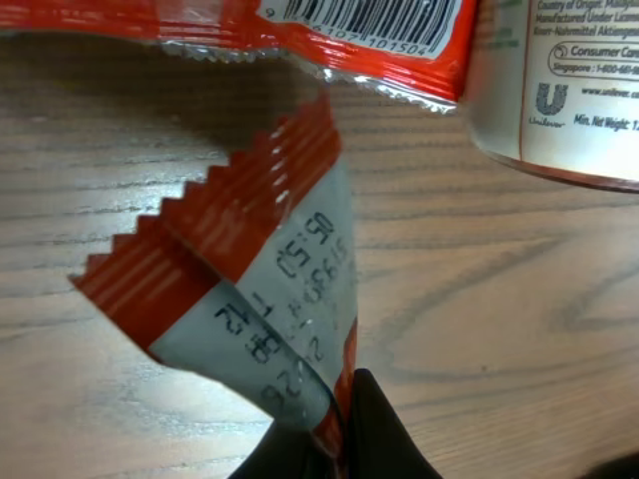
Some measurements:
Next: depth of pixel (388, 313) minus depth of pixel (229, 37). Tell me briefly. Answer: I'd say 0.072 m.
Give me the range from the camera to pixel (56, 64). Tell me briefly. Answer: 0.101 m.
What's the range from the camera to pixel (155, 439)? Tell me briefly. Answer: About 0.167 m.
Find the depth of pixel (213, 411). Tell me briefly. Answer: That's 0.168 m.
